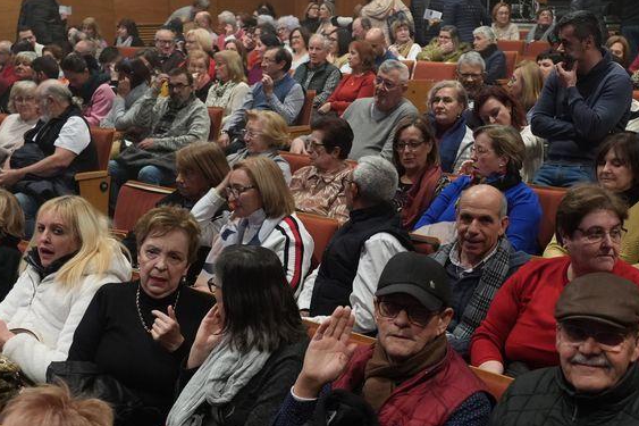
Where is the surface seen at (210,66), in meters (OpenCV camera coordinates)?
(-0.97, -1.32, 9.12)

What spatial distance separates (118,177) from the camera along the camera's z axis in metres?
6.87

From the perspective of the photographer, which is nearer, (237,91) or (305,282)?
(305,282)

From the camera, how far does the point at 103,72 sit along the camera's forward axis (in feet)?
31.1

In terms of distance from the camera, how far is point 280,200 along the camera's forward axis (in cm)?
420

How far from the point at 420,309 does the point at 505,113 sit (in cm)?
304

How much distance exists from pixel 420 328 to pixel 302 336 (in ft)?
1.86

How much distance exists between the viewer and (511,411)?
2188mm

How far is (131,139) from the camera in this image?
743 cm

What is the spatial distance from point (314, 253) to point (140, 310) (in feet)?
3.78

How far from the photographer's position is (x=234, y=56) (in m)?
8.13

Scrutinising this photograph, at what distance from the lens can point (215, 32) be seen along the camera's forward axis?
12.7 metres

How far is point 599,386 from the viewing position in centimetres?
206

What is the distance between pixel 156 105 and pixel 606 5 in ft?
21.2

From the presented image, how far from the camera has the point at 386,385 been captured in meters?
2.46

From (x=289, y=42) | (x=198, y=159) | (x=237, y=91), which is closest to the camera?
(x=198, y=159)

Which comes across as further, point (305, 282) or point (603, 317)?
point (305, 282)

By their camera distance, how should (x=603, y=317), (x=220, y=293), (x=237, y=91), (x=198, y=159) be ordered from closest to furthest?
(x=603, y=317) < (x=220, y=293) < (x=198, y=159) < (x=237, y=91)

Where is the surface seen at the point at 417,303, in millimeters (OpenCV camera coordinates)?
(241, 224, 2407)

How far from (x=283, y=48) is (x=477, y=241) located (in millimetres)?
4603

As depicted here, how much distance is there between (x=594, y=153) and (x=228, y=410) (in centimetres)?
282

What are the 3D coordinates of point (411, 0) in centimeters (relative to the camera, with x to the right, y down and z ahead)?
(131, -298, 1402)

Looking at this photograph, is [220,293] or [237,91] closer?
[220,293]
